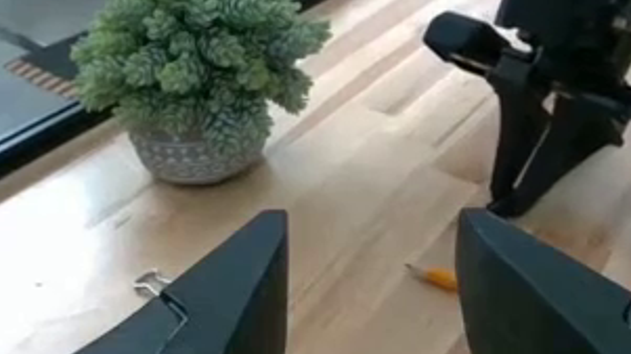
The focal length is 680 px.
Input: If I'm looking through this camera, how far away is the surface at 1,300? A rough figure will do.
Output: 372 millimeters from the camera.
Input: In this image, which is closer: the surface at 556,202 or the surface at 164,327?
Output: Going with the surface at 164,327.
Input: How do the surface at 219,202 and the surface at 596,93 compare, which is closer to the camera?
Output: The surface at 596,93 is closer.
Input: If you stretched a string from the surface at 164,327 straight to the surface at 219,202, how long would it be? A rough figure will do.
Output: 369 millimeters
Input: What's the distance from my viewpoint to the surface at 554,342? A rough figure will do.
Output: Looks like 72 millimeters.
